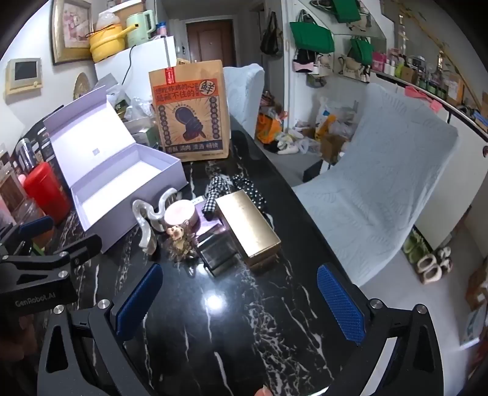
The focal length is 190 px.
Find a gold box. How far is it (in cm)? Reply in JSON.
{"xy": [256, 241], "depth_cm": 22.2}
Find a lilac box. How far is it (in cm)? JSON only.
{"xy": [107, 171], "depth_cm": 39.6}
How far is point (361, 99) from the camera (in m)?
1.472
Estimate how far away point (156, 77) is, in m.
0.285
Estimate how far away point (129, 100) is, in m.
0.581
